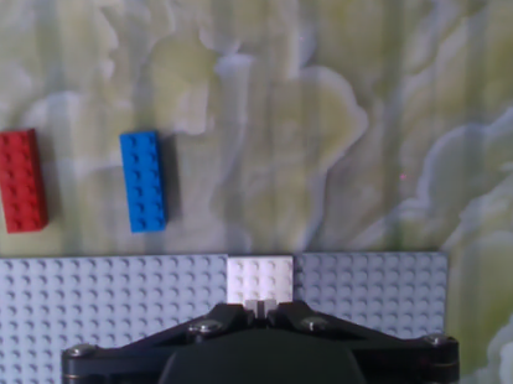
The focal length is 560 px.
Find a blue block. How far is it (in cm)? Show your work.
Location: (139, 143)
Endpoints: (137, 133), (150, 230)
Size in pixels = sqrt((150 - 137)**2 + (230 - 133)**2) = 98 px
Actual size ~ 4.7 cm
Depth = focal length * actual size / size in pixels = 560 * 4.7 / 98 = 26.9 cm
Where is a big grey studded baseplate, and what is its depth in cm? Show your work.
Location: (376, 289)
Endpoints: (295, 295), (445, 295)
Size in pixels = 445 - 295 = 150 px
Actual size ~ 7.8 cm
Depth = focal length * actual size / size in pixels = 560 * 7.8 / 150 = 29.1 cm
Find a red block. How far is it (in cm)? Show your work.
Location: (15, 148)
Endpoints: (13, 131), (28, 230)
Size in pixels = sqrt((28 - 13)**2 + (230 - 131)**2) = 100 px
Actual size ~ 4.7 cm
Depth = focal length * actual size / size in pixels = 560 * 4.7 / 100 = 26.3 cm
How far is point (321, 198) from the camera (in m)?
0.279
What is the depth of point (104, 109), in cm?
26.6
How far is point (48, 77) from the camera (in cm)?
26.2
